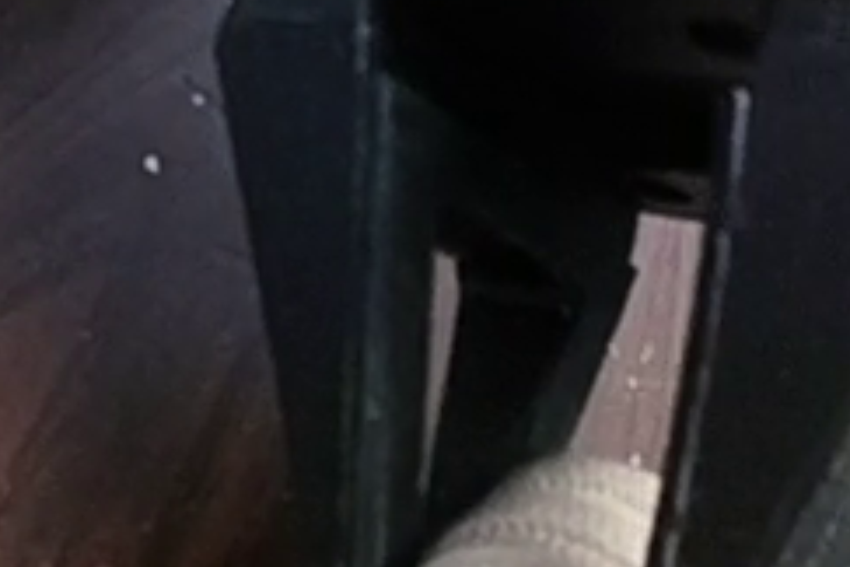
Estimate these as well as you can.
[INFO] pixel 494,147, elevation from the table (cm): 5.8
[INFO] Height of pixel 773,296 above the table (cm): 8.1
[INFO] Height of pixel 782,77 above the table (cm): 9.3
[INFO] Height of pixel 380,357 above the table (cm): 5.0
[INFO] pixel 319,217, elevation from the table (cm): 5.7
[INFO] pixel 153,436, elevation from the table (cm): 0.0
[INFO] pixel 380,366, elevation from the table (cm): 4.9
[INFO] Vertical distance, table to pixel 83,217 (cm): 0.0
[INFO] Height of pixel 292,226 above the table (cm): 5.4
